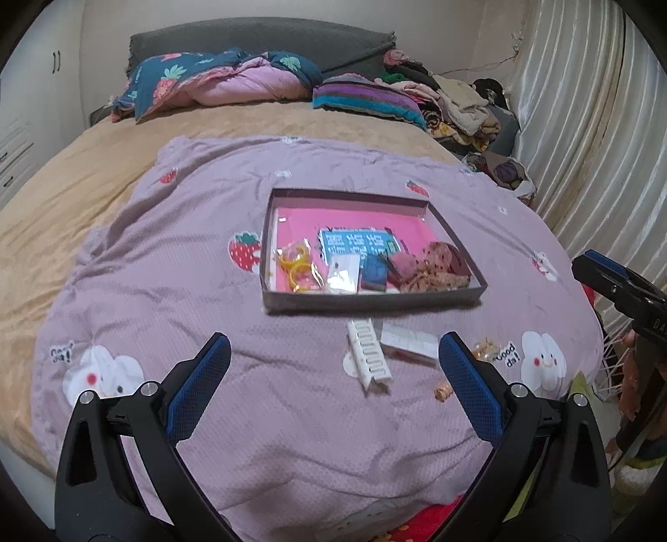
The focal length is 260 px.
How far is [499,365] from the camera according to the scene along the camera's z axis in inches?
10.82

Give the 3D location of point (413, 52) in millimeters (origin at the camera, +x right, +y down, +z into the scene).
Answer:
(686, -1824, 1551)

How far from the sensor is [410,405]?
230mm

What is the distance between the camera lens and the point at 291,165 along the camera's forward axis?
0.538 metres

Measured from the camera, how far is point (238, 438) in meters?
0.183

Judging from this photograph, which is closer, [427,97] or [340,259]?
[340,259]

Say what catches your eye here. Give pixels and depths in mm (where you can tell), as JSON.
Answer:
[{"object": "pleated curtain", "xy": [584, 137]}, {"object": "shallow box", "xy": [371, 301], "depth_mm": 287}]

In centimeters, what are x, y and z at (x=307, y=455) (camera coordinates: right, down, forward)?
(-2.3, 16.8, 18.3)

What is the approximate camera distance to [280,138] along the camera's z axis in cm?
64.0

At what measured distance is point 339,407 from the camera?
0.220 m

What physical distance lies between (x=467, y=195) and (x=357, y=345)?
1.863 ft

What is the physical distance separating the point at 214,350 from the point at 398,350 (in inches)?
8.40

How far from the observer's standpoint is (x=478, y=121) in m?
1.408

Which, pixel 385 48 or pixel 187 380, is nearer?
pixel 187 380

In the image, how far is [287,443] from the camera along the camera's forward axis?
0.188m

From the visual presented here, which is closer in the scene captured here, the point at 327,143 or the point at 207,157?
the point at 207,157

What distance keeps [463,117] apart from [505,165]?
44.9cm

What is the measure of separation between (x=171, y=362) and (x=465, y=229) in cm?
54.8
